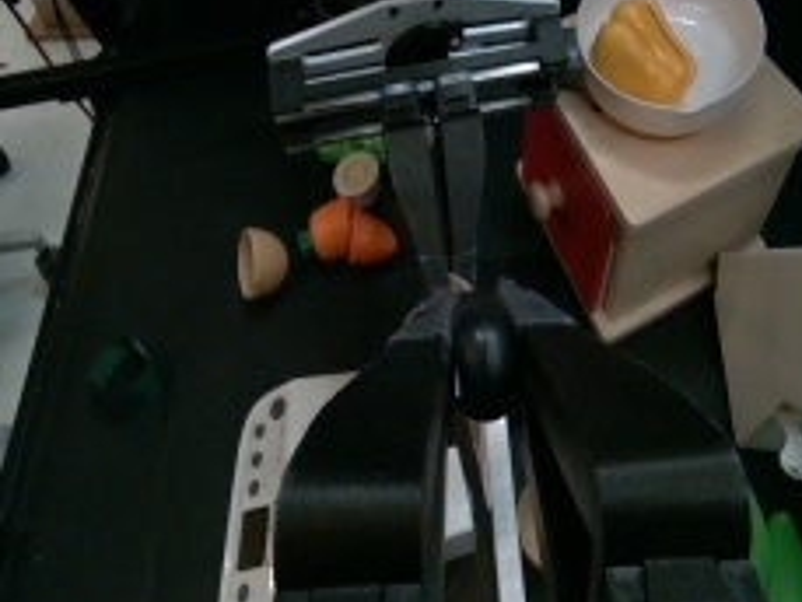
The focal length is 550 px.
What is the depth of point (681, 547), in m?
0.071
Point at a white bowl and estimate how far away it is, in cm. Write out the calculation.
Location: (719, 15)
Edge pixels: (590, 74), (759, 6)
Span in pixels = sqrt((759 - 590)^2 + (74 - 6)^2) = 182 px
Actual span ≈ 11.4 cm
Distance from the camera = focal length * actual span / span in pixels = 550 * 11.4 / 182 = 34.5 cm
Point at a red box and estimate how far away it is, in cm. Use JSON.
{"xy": [667, 190], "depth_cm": 33.3}
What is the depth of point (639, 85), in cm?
33.8
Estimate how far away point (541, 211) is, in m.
0.396
